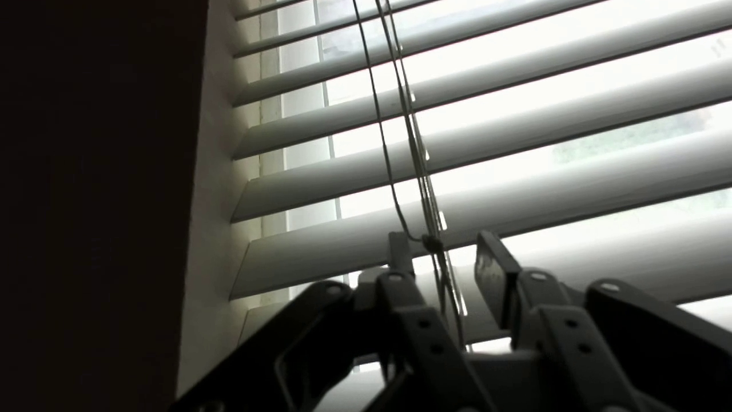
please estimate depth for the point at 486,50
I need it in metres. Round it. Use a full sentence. From where the picture was taken, the point at 486,50 is about 0.26 metres away.
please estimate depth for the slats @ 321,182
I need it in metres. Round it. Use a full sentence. From where the picture was taken, the slats @ 321,182 is about 0.24 metres away.
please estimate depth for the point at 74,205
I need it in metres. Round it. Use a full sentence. From where the picture was taken, the point at 74,205 is about 0.21 metres away.
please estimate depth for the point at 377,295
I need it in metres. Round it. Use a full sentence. From where the picture was taken, the point at 377,295 is about 0.12 metres away.
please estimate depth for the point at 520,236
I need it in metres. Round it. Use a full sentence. From where the picture was taken, the point at 520,236 is about 0.21 metres away.
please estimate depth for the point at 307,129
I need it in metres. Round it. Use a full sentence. From where the picture was taken, the point at 307,129 is about 0.26 metres away.
